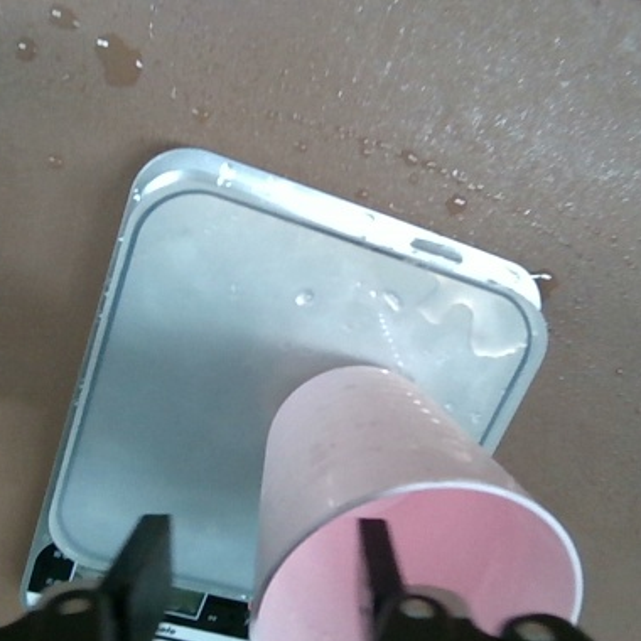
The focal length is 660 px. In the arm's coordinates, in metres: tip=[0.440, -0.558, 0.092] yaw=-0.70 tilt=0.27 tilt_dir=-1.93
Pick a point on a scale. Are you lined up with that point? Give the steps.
Scale: at (215, 356)
Where the gripper would land: (262, 576)
Error right in the image ≈ -0.012 m
Error up in the image ≈ 0.036 m
Image right, in the arm's axes = (cos(yaw), sin(yaw)) = (cos(-0.70), sin(-0.70)) = (0.765, -0.644)
Image up, in the arm's axes = (-sin(yaw), cos(yaw)) = (0.644, 0.765)
Move = error right × image right + error up × image up = -0.012 × (0.765, -0.644) + 0.036 × (0.644, 0.765) = (0.014, 0.035) m
New position = tip + move = (0.440, -0.558) + (0.014, 0.035) = (0.454, -0.523) m
Length of the move = √(0.014² + 0.035²) = 0.038 m
Lined up (within 0.02 m)? 0.038 ≥ 0.02, so no
